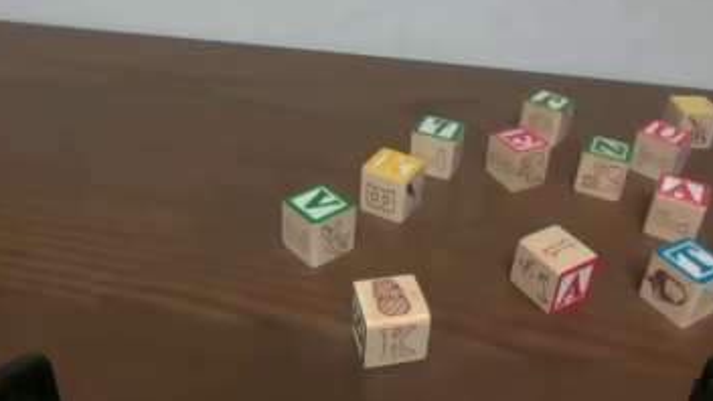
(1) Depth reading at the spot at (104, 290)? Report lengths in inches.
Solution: Roughly 13.7 in.
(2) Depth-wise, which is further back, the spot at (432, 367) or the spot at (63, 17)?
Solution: The spot at (63, 17) sits farther back.
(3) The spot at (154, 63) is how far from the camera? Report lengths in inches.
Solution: It's roughly 23.0 in from the lens.
